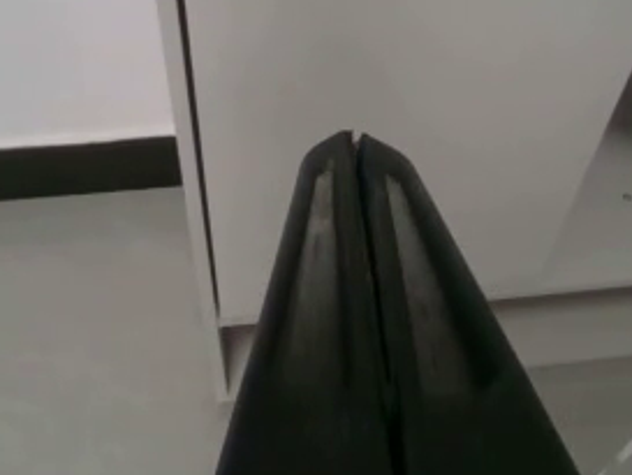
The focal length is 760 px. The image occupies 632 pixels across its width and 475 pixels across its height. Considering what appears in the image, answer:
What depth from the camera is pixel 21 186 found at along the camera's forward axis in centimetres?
78.5

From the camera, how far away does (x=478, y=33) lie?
39.6cm

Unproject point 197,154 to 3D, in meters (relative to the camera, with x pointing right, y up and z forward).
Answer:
(-0.069, 0.048, 0.431)

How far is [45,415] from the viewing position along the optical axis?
2.240 feet

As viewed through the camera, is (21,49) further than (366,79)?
Yes

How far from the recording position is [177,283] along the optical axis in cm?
76.2

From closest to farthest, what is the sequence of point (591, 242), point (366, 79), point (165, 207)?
point (366, 79), point (591, 242), point (165, 207)

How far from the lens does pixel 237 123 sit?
0.41 meters

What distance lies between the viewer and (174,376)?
711 mm

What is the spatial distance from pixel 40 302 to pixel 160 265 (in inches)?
4.83

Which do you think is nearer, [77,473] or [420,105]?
[420,105]

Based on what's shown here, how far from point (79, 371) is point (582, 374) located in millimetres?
481

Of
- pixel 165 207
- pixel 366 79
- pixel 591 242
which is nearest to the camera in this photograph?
pixel 366 79

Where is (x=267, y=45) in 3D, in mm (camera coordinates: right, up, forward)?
(-25, 98, 377)

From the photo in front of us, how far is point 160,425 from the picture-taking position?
685 mm

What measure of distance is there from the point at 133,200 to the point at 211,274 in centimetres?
31.5

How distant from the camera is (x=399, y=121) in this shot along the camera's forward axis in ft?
1.44

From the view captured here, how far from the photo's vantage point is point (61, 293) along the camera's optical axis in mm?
745

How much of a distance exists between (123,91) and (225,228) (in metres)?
0.30

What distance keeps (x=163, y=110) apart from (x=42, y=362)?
0.27 meters

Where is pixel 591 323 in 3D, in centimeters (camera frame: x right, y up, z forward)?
(27.2, -8.4, 76.0)

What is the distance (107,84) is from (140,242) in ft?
0.55

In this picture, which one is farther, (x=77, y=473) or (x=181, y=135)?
(x=77, y=473)
